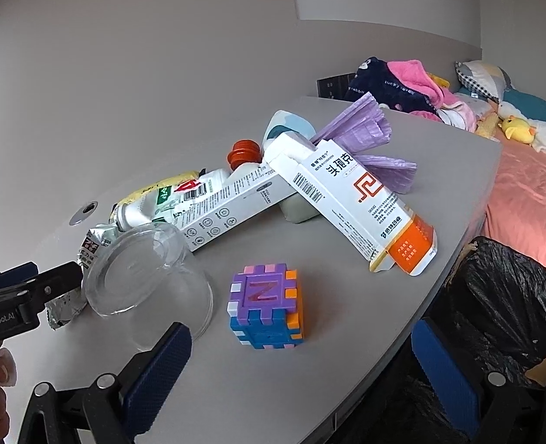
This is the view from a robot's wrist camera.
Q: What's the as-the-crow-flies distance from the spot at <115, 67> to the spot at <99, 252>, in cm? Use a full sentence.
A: The straight-line distance between the spot at <115, 67> and the spot at <99, 252> is 32.8 cm.
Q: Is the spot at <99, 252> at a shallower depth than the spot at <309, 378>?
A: No.
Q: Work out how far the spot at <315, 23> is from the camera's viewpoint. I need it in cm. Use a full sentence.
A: The spot at <315, 23> lies at roughly 55.7 cm from the camera.
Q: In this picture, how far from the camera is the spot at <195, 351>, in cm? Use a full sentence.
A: The image puts the spot at <195, 351> at a depth of 16.4 cm.
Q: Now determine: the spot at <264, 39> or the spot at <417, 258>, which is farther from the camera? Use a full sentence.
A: Comparing the spot at <417, 258> and the spot at <264, 39>, the more distant object is the spot at <264, 39>.
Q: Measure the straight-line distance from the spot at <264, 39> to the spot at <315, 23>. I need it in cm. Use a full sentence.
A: The distance from the spot at <264, 39> to the spot at <315, 23> is 17.5 cm.
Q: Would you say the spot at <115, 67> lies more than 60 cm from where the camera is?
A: No.
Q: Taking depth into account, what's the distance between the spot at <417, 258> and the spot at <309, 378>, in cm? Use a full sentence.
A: The direct distance between the spot at <417, 258> and the spot at <309, 378> works out to 11.3 cm.
